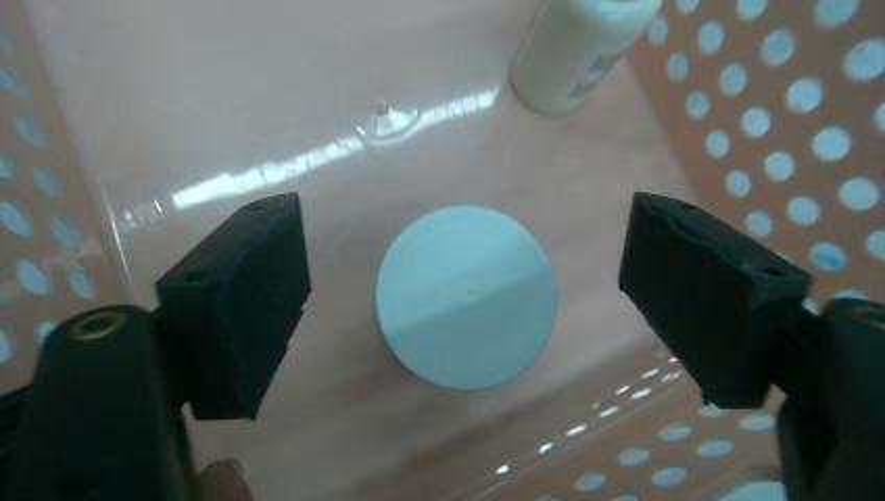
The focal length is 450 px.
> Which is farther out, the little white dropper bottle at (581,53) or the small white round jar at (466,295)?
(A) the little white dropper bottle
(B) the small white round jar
(A)
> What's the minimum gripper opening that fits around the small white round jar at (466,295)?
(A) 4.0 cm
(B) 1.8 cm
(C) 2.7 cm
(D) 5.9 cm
(A)
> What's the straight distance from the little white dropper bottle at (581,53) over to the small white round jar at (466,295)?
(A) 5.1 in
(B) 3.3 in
(B)
